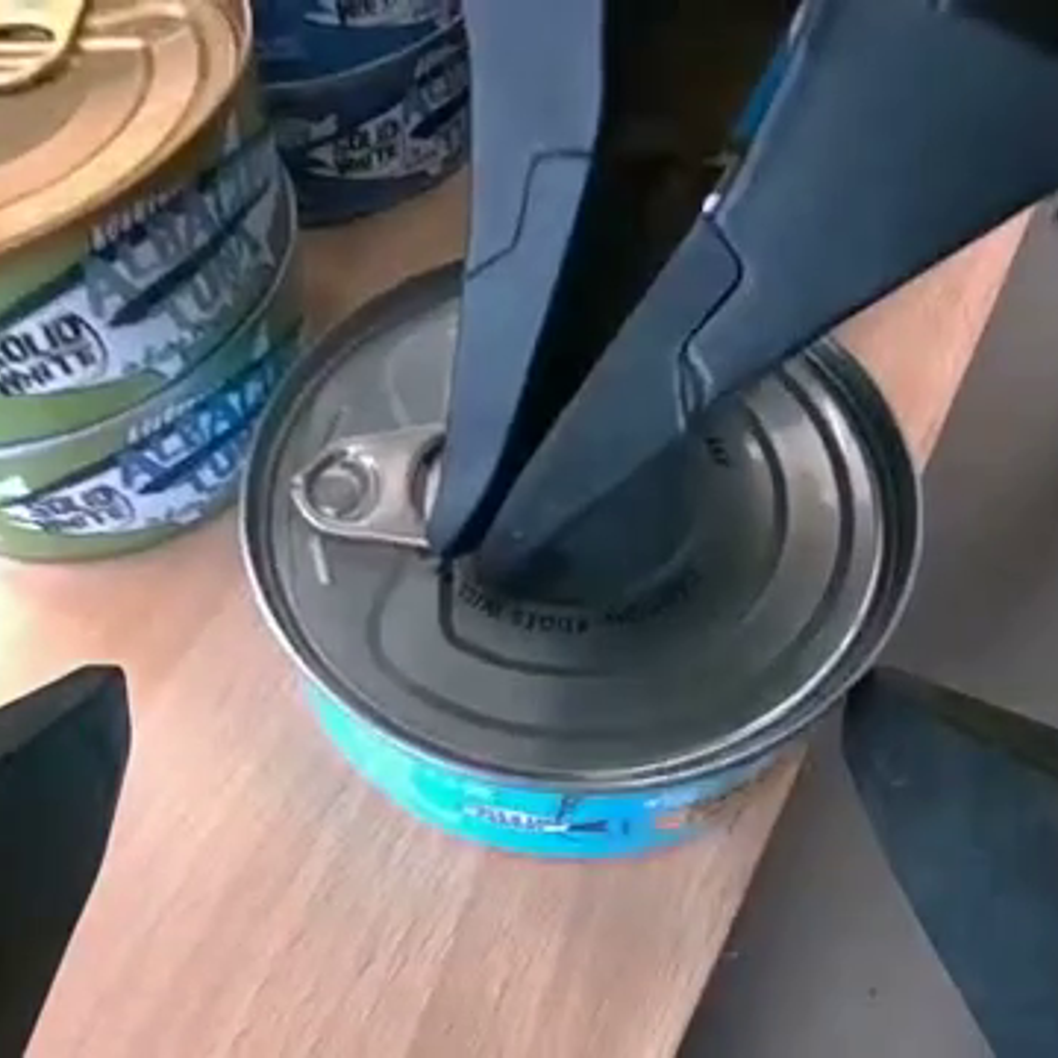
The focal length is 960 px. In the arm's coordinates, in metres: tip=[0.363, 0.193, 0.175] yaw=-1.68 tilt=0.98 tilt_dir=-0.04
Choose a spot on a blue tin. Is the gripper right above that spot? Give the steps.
Blue tin: at (589, 636)
Spot straight below the gripper: (493, 709)
Offset right in the picture ~ 0.012 m
Offset up in the picture ~ 0.008 m
Picture right, in the arm's axes = (cos(yaw), sin(yaw)) = (cos(-1.68), sin(-1.68)) = (-0.109, -0.994)
Picture up, in the arm's axes = (-sin(yaw), cos(yaw)) = (0.994, -0.109)
Move = offset right * picture right + offset up * picture up = 0.012 * (-0.109, -0.994) + 0.008 * (0.994, -0.109) = (0.007, -0.013) m
Target = tip + move = (0.363, 0.193) + (0.007, -0.013) = (0.370, 0.180) m
Length of the move = sqrt(0.007**2 + (-0.013)**2) = 0.015 m
Lined up (within 0.02 m)? 0.015 < 0.02, so yes
